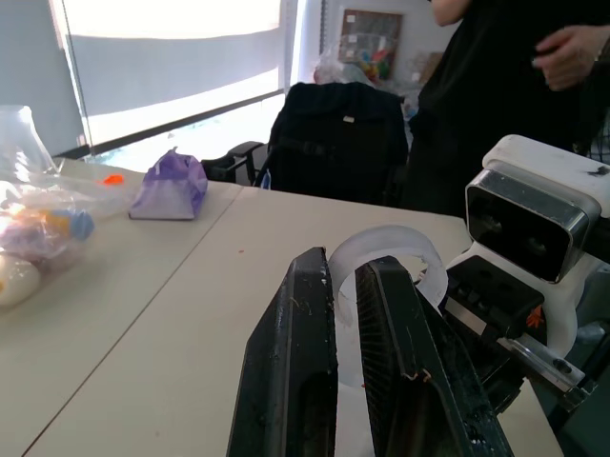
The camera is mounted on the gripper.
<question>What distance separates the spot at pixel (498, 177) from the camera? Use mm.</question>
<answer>Looks like 143 millimetres.</answer>
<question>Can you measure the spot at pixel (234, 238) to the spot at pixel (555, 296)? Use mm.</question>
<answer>The distance is about 427 millimetres.</answer>
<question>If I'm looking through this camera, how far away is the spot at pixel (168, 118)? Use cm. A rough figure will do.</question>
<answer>The camera is 121 centimetres from the spot at pixel (168, 118).</answer>
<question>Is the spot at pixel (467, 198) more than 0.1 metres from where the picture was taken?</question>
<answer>yes</answer>
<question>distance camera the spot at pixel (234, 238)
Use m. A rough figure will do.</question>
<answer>I'd estimate 0.53 metres.</answer>
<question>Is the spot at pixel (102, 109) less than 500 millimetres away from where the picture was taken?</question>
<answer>no</answer>
